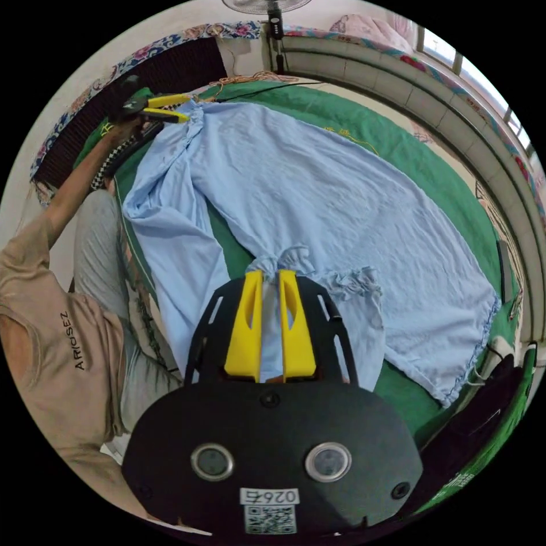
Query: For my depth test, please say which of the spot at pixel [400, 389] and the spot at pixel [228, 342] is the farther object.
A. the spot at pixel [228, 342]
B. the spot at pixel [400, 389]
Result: B
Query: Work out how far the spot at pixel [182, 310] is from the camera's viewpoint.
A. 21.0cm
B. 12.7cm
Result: A
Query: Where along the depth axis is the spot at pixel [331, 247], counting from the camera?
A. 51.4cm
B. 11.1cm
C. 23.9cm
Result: C
